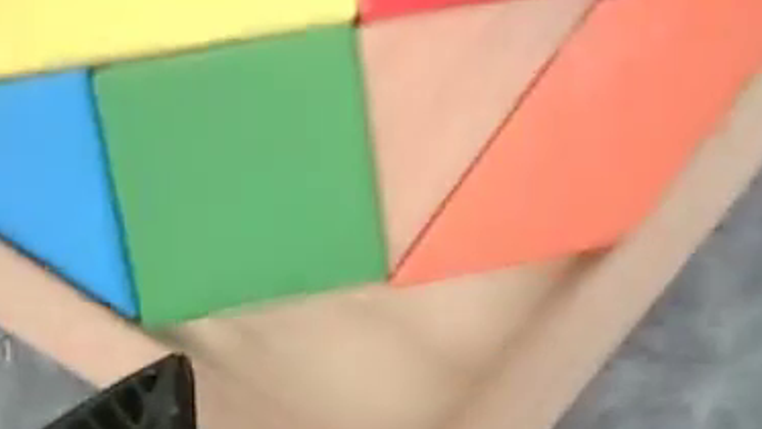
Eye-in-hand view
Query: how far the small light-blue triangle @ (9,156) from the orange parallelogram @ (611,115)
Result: 8.4cm
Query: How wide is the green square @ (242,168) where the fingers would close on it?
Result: 3.6cm
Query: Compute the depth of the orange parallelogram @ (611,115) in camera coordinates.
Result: 13.0cm
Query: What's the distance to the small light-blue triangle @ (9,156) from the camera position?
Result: 12.4cm
